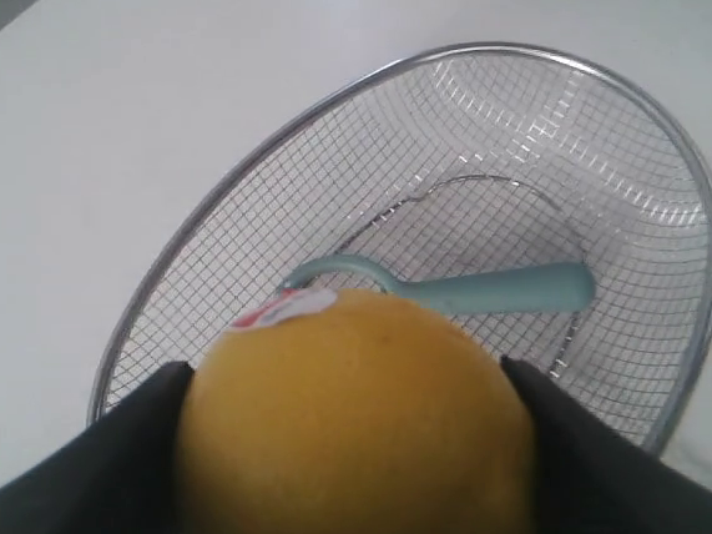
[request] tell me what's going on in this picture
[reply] a wire mesh basket sits on a pale, plain surface with a teal-handled utensil lying inside it. a big, blurry yellow-orange thing with a bit of red and white on top fills the bottom middle of the view, with dark shapes on either side of it.
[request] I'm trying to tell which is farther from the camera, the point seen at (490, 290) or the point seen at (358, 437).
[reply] The point seen at (490, 290) is deeper.
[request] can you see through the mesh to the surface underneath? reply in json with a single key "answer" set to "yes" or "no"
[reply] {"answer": "yes"}
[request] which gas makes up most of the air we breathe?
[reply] nitrogen
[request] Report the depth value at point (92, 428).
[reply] Approximately 3.5 in.
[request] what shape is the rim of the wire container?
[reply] rounded, like an oval
